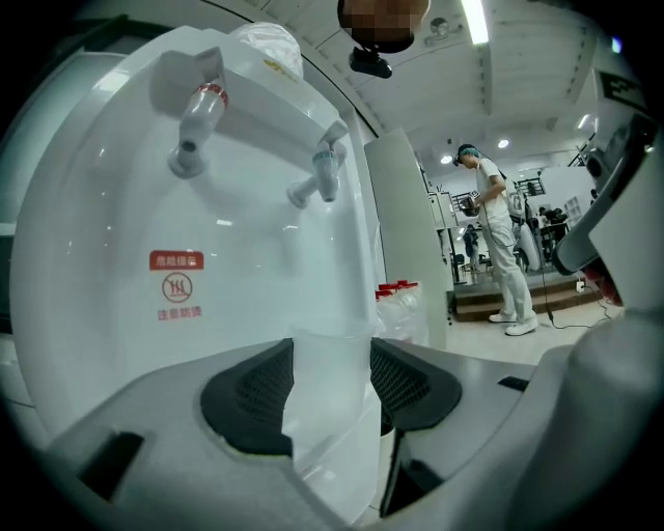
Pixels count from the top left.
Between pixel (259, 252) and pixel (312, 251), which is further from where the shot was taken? Pixel (312, 251).
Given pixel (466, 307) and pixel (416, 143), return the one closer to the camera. Pixel (466, 307).
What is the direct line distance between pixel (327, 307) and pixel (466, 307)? 193.7 cm.
